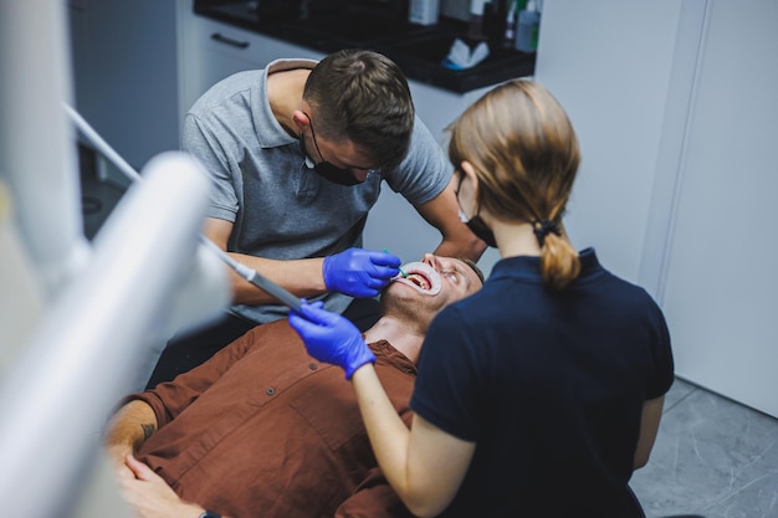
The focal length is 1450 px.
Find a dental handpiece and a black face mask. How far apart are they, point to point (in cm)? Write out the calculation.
Dental handpiece: pixel (255, 277), depth ≈ 208.5 cm
Black face mask: pixel (476, 224), depth ≈ 212.4 cm
Offset in the image plane ≈ 33.1 cm
Depth offset = 212.4 − 208.5 = 3.9 cm
Distance = √(offset in the image plane² + depth offset²) = √(33.1² + 3.9²) = 33.3 cm
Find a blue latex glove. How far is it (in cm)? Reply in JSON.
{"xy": [331, 338], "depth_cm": 223.9}
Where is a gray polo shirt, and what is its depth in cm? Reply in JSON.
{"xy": [290, 181], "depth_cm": 285.2}
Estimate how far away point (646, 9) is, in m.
3.554
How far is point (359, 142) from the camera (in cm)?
259.5
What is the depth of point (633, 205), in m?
3.782
